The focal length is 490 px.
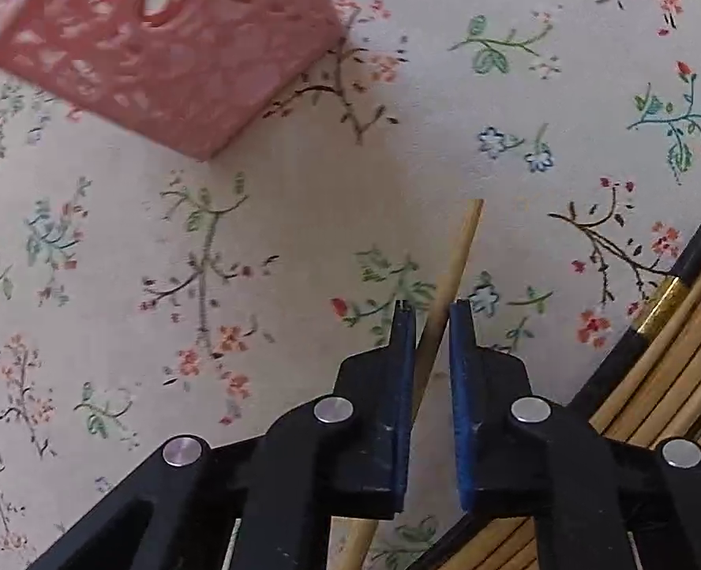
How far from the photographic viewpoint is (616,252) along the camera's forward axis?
13.0 centimetres

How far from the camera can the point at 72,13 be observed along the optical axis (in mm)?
73

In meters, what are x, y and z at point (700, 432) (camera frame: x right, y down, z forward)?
(0.108, 0.054, 0.122)

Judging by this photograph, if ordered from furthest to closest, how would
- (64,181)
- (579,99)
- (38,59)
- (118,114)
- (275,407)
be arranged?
(64,181) → (275,407) → (579,99) → (118,114) → (38,59)

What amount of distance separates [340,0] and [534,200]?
97 mm

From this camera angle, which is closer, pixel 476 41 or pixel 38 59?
pixel 38 59

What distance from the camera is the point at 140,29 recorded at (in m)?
0.090

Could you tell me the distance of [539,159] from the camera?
0.135m

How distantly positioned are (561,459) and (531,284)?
77 millimetres

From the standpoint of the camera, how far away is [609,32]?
0.128 metres

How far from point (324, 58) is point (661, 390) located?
0.153 metres

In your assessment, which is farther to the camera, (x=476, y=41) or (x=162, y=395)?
(x=162, y=395)

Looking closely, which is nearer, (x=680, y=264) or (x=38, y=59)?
(x=38, y=59)

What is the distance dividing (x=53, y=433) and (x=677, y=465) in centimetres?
22.3

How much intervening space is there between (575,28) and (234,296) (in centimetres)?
14.4

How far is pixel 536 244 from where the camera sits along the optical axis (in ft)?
0.445

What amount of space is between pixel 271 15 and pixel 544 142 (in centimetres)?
8.9

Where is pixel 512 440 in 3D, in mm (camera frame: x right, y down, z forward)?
(26, 27, 77)

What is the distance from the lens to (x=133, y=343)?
16.9 cm

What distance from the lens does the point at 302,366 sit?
0.153 metres

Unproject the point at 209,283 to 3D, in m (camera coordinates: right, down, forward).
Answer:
(-0.048, 0.001, 0.161)

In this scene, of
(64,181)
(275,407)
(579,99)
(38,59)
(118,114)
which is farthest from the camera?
(64,181)

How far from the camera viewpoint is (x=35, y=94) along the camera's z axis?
0.185 meters
